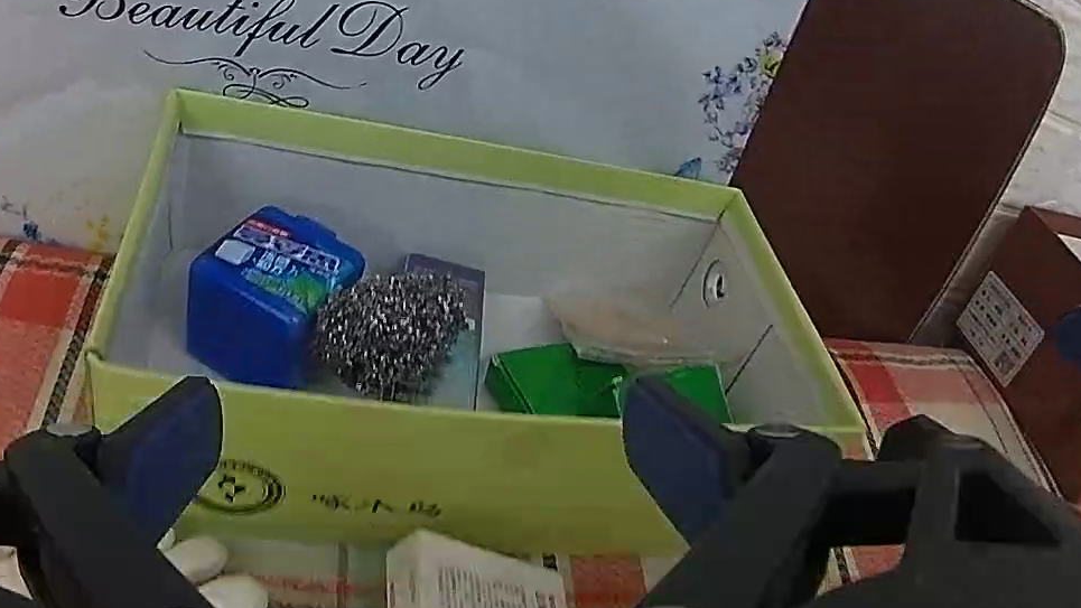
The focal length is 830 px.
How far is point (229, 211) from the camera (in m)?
0.39
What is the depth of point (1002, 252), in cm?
48.0
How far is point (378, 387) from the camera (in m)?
0.32
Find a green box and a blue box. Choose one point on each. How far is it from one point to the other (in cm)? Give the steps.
Green box: at (310, 467), depth ≈ 26.0 cm
Blue box: at (261, 286), depth ≈ 31.9 cm
Offset in the image plane ≈ 5.9 cm
Depth offset = 31.9 - 26.0 = 5.9 cm
Total distance = √(offset in the image plane² + depth offset²) = √(5.9² + 5.9²) = 8.3 cm
